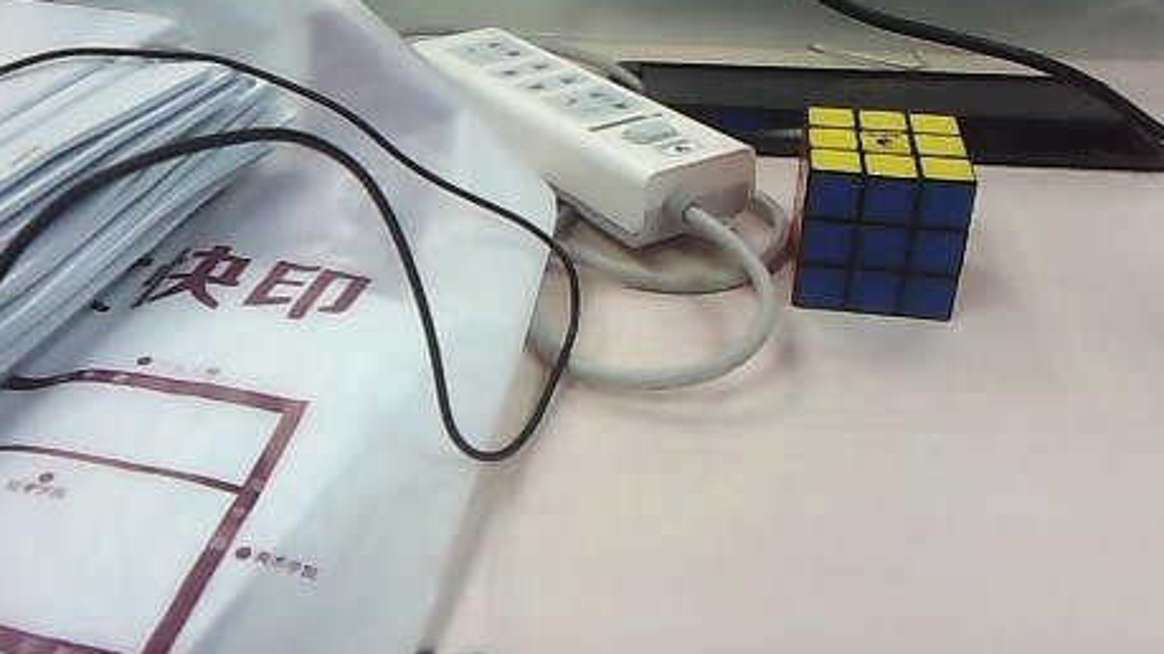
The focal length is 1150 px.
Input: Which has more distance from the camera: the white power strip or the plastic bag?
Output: the white power strip
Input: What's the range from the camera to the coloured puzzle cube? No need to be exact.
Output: 41 cm
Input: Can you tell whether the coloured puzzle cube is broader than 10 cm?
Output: no
